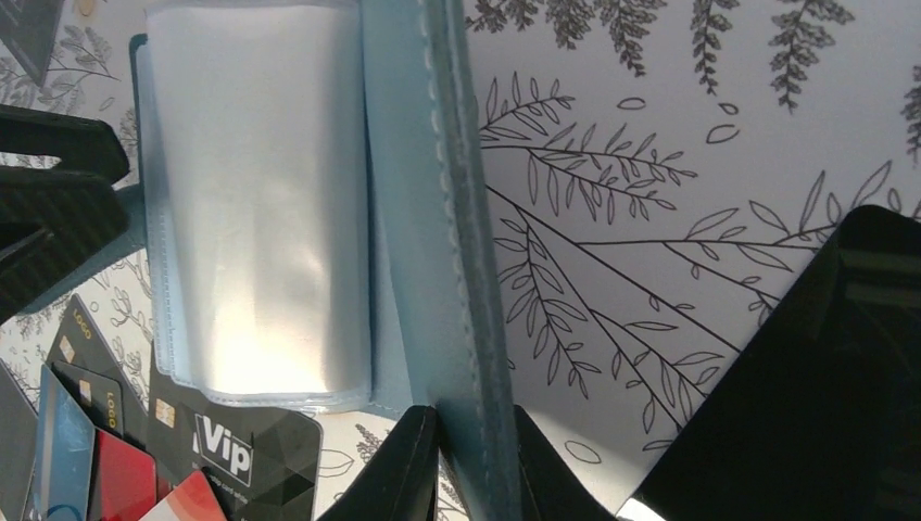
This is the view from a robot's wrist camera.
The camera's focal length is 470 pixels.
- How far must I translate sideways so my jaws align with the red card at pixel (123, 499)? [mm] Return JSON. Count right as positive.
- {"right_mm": -143}
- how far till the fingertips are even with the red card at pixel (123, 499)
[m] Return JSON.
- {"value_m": 0.054}
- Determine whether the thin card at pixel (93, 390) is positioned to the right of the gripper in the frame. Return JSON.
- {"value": false}
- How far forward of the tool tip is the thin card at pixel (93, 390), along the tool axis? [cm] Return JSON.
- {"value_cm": 7.8}
